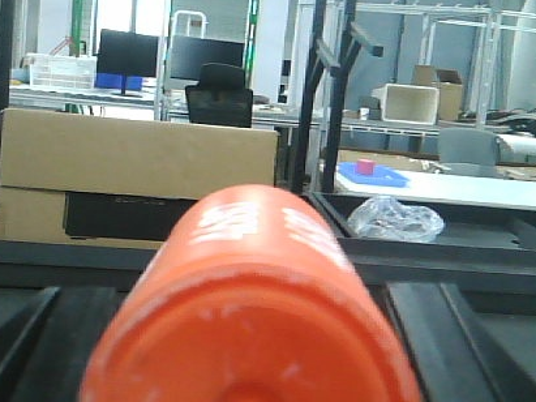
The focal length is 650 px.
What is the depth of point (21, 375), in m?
0.09
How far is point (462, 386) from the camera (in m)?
0.08
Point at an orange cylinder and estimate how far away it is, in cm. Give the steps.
Position in the image: (254, 394)
Endpoints: (103, 334), (395, 334)
Apparent size = 395 - 103 = 292 px
Physical size ≈ 3.7 cm
Depth = focal length × physical size / apparent size = 650 × 3.7 / 292 = 8.2 cm
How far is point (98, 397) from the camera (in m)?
0.08
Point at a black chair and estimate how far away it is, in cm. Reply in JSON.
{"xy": [219, 102], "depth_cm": 331.5}
